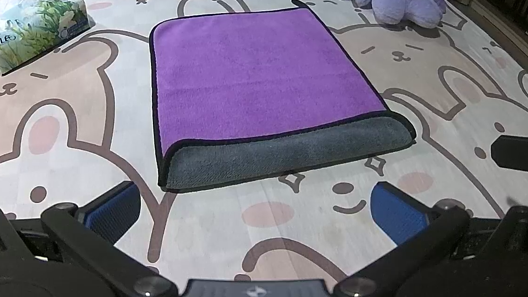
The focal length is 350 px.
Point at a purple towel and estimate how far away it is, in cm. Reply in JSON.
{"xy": [231, 77], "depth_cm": 46.0}
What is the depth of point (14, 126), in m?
0.369
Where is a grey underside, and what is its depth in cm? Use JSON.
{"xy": [198, 166], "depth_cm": 34.1}
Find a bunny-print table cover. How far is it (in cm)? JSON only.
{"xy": [62, 128], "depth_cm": 37.6}
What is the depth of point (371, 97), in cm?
45.4
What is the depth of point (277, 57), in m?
0.503
